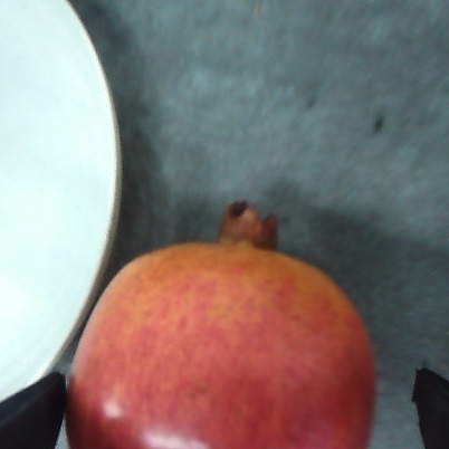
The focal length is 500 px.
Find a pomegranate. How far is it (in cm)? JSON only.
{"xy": [222, 379], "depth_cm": 9.6}
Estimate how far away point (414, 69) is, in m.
0.164
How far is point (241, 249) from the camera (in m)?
0.122
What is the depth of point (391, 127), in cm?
16.4
